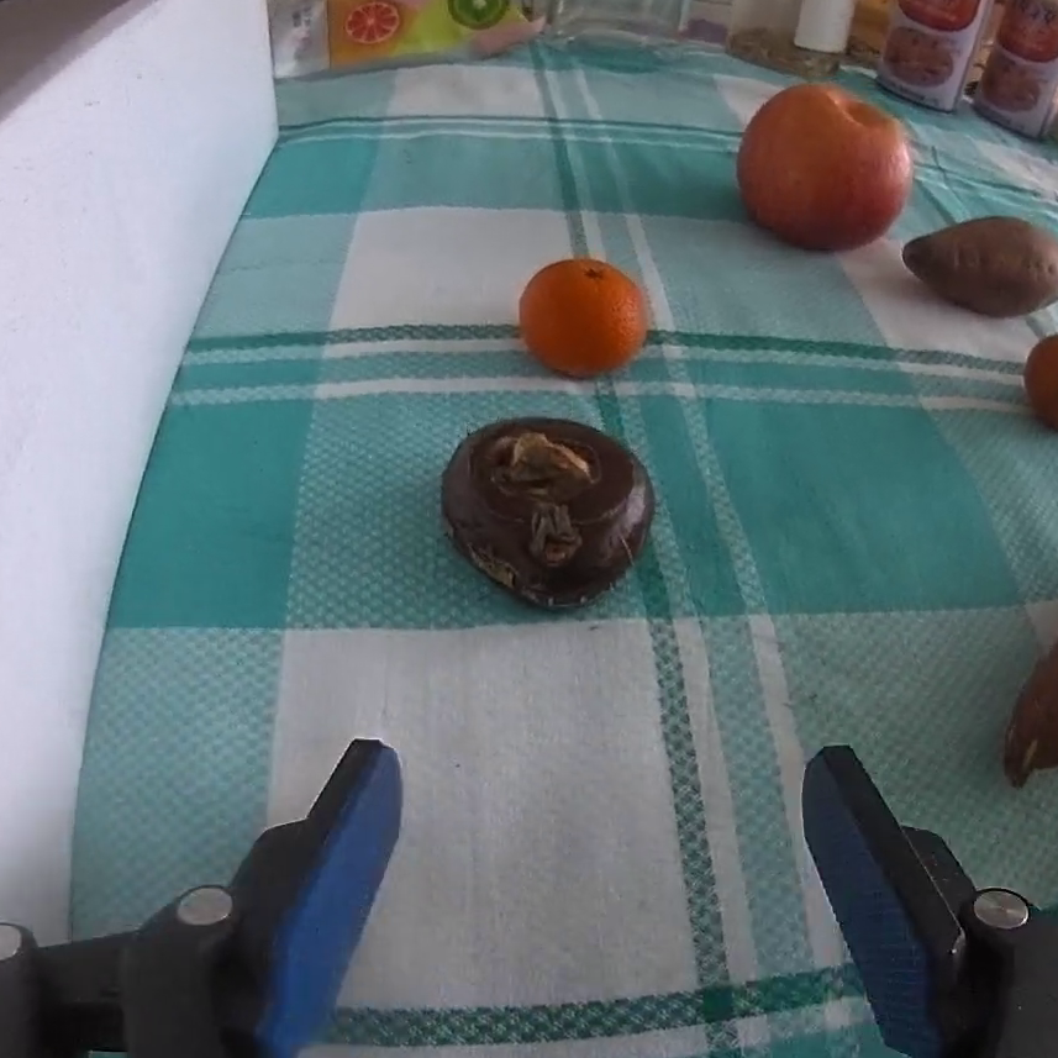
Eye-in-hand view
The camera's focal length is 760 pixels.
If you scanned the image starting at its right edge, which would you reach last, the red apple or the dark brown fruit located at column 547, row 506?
the dark brown fruit
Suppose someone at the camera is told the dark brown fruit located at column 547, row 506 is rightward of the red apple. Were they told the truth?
no
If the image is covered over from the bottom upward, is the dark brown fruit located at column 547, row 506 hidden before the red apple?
yes
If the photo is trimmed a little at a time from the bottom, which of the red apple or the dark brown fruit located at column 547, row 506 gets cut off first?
the dark brown fruit
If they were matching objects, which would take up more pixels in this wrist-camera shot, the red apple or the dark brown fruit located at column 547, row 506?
the dark brown fruit
